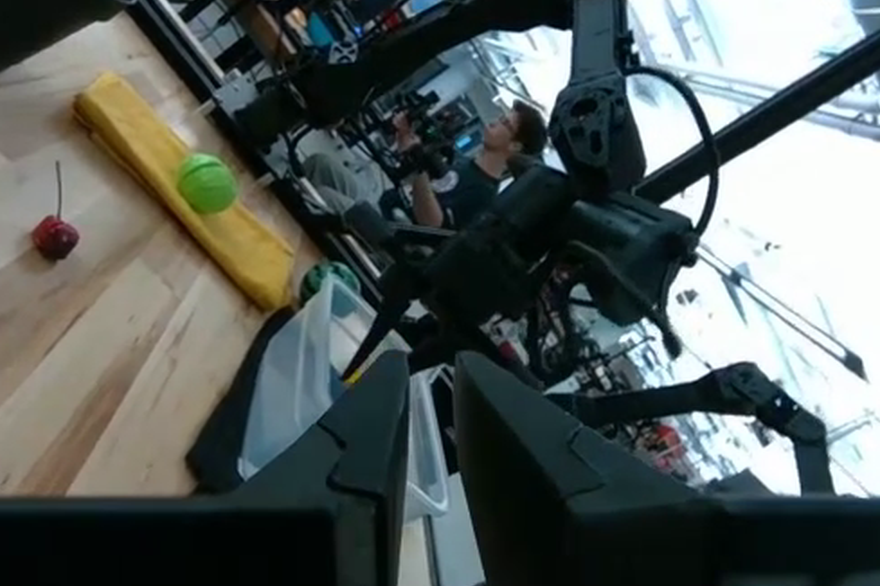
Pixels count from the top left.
Input: What gripper opening do I need for the green ball near (206,184) in m? Format: JSON
Output: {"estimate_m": 0.051}
